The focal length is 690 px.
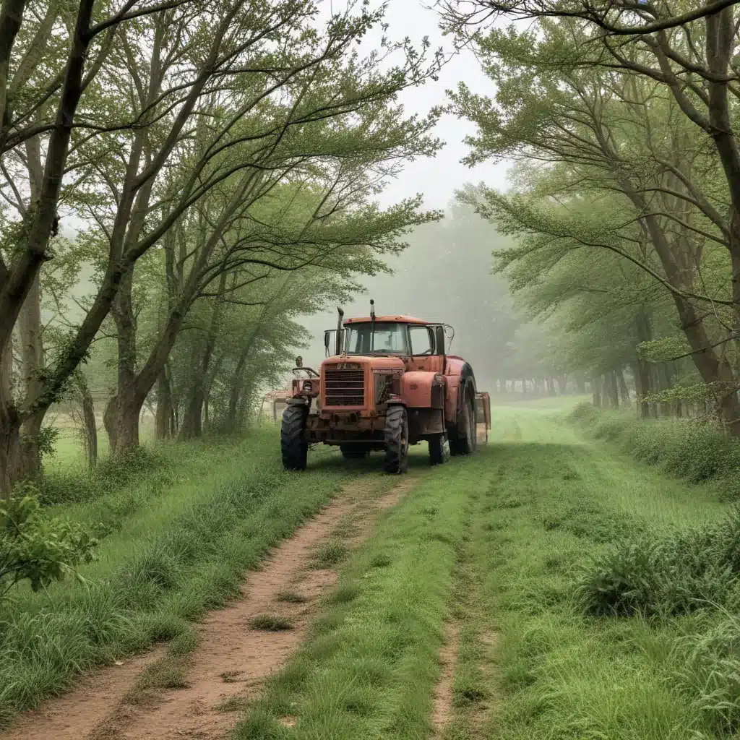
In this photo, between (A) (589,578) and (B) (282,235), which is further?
(B) (282,235)

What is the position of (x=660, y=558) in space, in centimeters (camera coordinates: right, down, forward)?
(222, 144, 528)

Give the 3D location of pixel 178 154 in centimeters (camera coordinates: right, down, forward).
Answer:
(-427, -480, 1541)

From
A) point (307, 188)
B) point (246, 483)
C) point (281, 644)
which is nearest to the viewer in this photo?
point (281, 644)

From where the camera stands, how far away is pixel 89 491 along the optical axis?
1099cm

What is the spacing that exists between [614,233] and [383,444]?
607 cm

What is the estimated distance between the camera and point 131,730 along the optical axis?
3.84 metres

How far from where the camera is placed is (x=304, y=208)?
1992cm

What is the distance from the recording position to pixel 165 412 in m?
19.2

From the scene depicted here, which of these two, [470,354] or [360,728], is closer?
[360,728]

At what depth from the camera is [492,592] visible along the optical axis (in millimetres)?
5902

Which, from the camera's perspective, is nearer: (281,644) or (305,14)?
(281,644)

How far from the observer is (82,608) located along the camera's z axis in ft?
17.1

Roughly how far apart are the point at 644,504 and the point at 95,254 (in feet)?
37.7

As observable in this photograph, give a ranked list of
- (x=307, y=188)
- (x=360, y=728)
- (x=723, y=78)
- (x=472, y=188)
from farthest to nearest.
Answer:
(x=472, y=188) > (x=307, y=188) > (x=723, y=78) > (x=360, y=728)

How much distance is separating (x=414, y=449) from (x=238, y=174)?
8.25 meters

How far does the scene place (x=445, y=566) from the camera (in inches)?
261

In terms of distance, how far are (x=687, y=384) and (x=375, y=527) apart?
50.7ft

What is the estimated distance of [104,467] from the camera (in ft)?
41.2

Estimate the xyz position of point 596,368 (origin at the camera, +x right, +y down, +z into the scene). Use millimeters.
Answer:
(8909, -71, 27219)

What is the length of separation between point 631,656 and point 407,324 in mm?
10610

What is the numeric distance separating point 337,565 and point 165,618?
2.14 metres

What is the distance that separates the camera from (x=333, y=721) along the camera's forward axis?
363 centimetres
